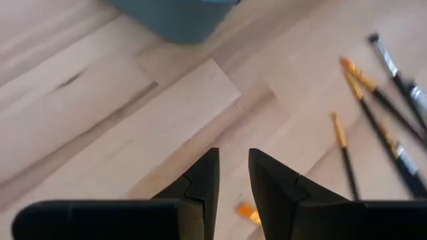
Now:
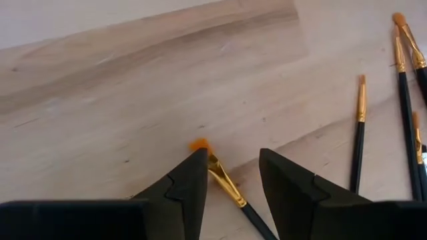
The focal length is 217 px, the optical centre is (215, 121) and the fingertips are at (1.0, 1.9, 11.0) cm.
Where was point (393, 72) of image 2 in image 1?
[354, 100]
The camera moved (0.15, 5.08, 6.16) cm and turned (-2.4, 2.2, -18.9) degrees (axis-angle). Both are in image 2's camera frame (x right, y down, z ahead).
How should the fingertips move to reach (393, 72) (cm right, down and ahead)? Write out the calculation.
In image 1: (354, 100)
Lens distortion: small
Without the rotation = (354, 100) rotated by (2.4, -2.2, 18.9) degrees = (344, 135)
Shift in y = 135 - 72 = 63 px
Pixels from centre = 135 - 121 = 14 px
Depth = (focal length * move down - pixels from centre * move ahead) / shift = (217 * 5.08 - 14 * 6.16) / 63 = (1102.36 - 86.24) / 63 = 1016.12 / 63 = 16.1 cm
Right of the camera ≈ 13.4 cm
Down from the camera ≈ -3.7 cm
From the fingertips = (right, down, depth) - fingertips = (13.4, -3.7, 16.1) - (1.0, 1.9, 11.0) = (12.4, -5.6, 5.1) cm
Between the fingers? no
